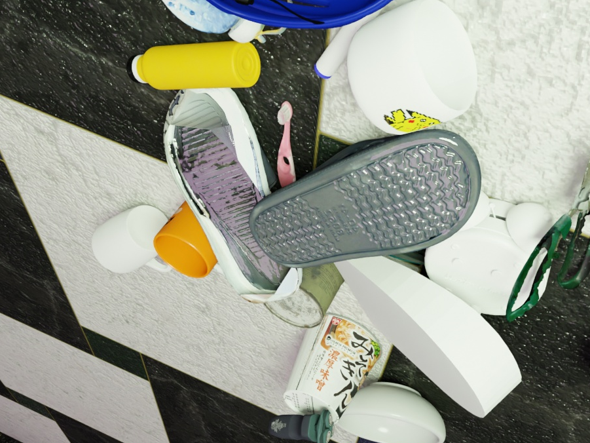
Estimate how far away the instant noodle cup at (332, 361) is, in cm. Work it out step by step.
Edge pixels: (356, 322), (298, 414)
Physical size ~ 15.8 cm
Size in pixels = sqrt((356 - 298)**2 + (414 - 322)**2) = 109 px
Focal length ~ 600 px
Depth = focal length * physical size / size in pixels = 600 * 15.8 / 109 = 87.0 cm
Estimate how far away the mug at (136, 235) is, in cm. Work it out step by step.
Edge pixels: (93, 232), (170, 269)
Physical size ~ 12.2 cm
Size in pixels = sqrt((170 - 93)**2 + (269 - 232)**2) = 85 px
Depth = focal length * physical size / size in pixels = 600 * 12.2 / 85 = 86.1 cm
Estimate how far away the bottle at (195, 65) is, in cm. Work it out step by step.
Edge pixels: (131, 67), (260, 64)
Physical size ~ 12.9 cm
Size in pixels = sqrt((260 - 131)**2 + (67 - 64)**2) = 129 px
Depth = focal length * physical size / size in pixels = 600 * 12.9 / 129 = 60.0 cm
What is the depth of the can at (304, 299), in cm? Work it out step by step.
Edge pixels: (280, 319), (336, 266)
Physical size ~ 9.9 cm
Size in pixels = sqrt((336 - 280)**2 + (319 - 266)**2) = 77 px
Depth = focal length * physical size / size in pixels = 600 * 9.9 / 77 = 77.1 cm
